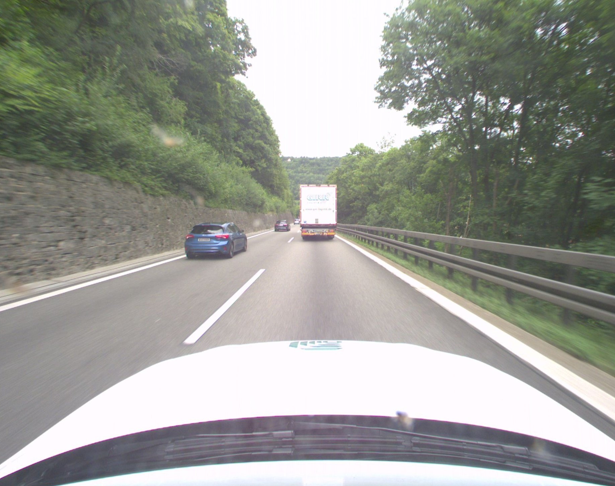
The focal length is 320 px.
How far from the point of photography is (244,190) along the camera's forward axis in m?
34.4

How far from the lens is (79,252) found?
9.43m

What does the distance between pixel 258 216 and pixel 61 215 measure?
1367 inches

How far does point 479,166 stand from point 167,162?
52.2 ft

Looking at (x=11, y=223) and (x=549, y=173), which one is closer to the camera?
(x=11, y=223)

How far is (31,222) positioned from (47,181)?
1.40m

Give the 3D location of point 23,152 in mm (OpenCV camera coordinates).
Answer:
(-7309, -2308, 8286)

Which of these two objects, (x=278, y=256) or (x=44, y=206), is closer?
(x=44, y=206)

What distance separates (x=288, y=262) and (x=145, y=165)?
854 centimetres

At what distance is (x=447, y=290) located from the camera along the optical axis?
7.17 meters

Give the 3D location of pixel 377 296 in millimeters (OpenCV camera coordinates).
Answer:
(1395, 1035, 6507)

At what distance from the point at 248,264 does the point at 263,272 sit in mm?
1895

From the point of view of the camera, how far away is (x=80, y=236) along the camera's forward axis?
958 centimetres

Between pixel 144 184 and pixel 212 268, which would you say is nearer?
pixel 212 268

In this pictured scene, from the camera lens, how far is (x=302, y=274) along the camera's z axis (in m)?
9.28

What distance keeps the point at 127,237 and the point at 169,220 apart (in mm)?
4012

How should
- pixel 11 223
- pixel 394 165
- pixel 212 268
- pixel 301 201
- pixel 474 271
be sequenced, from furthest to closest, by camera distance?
pixel 394 165 > pixel 301 201 > pixel 212 268 > pixel 11 223 > pixel 474 271

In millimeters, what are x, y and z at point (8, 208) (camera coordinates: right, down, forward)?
(-6882, -790, 7507)

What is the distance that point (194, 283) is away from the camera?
8095 millimetres

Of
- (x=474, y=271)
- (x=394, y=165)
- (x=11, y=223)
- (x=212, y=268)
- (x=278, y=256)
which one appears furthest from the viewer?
(x=394, y=165)

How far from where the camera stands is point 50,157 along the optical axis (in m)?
9.38

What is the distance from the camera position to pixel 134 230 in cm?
1264

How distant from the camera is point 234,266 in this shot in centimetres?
1097
